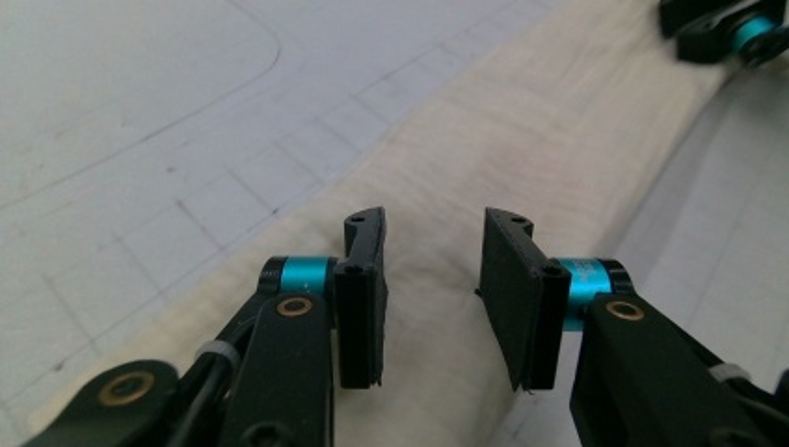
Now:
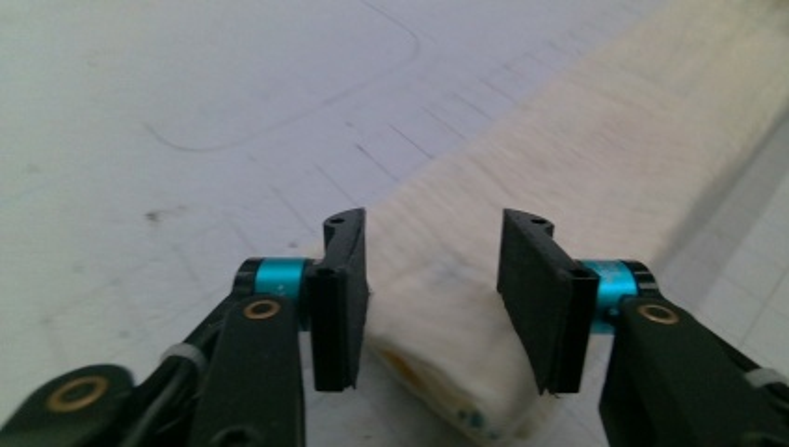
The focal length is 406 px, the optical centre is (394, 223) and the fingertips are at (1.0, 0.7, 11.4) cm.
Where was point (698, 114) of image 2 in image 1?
[594, 141]
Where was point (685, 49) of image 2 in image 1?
[586, 56]
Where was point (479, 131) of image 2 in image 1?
[343, 168]
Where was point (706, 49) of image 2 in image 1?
[608, 56]
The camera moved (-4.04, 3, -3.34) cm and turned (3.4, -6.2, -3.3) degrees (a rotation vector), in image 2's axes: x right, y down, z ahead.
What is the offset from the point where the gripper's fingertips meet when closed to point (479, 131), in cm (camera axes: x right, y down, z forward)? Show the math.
Match in image 1: (343, 168)
Lens distortion: small
Without the rotation = (343, 168) rotated by (-3.4, 6.2, 3.3) degrees = (390, 191)
Parallax in x = 390 - 479 = -89 px
Pixels from centre = 390 - 394 = -4 px
Depth = (focal length * move right - pixels from centre * move ahead) / parallax = (406 * (-4.04) - (-4) * (-3.34)) / (-89) = (-1640.24 - 13.36) / (-89) = -1653.6 / (-89) = 18.6 cm
Right of the camera = (x - centre x) * depth / focal length = (479 - 394) * 18.6 / 406 = 3.9 cm
Down from the camera = (y - centre y) * depth / focal length = (131 - 223) * 18.6 / 406 = -4.2 cm
From the fingertips = (right, down, depth) - fingertips = (3.9, -4.2, 18.6) - (1.0, 0.7, 11.4) = (2.9, -4.9, 7.2) cm
Between the fingers? no
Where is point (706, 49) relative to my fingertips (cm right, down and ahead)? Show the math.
Match in image 1: (608, 56)
Lens distortion: small
Without the rotation = (608, 56) rotated by (-3.4, 6.2, 3.3) degrees = (671, 88)
Parallax in y = 88 - 49 = 39 px
Pixels from centre = 88 - 223 = -135 px
Depth = (focal length * move down - pixels from centre * move ahead) / parallax = (406 * 3 - (-135) * (-3.34)) / 39 = (1218 - 450.9) / 39 = 767.1 / 39 = 19.7 cm
Right of the camera ~ 15.3 cm
Down from the camera ~ -8.6 cm
From the fingertips = (right, down, depth) - fingertips = (15.3, -8.6, 19.7) - (1.0, 0.7, 11.4) = (14.3, -9.3, 8.3) cm
Between the fingers? no
